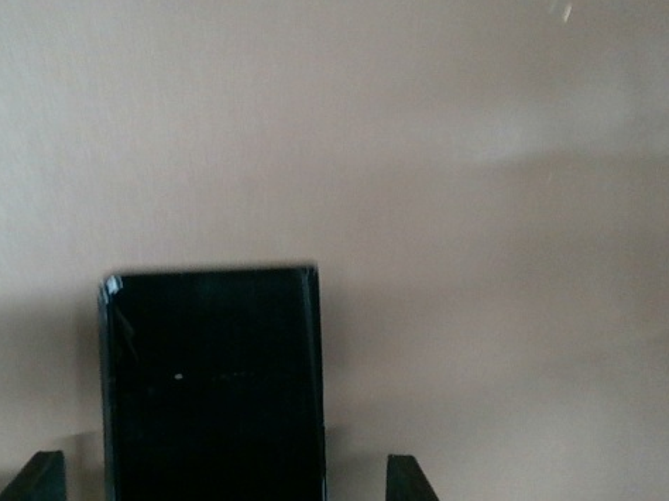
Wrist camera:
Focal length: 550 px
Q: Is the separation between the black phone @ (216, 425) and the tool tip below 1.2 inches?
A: yes
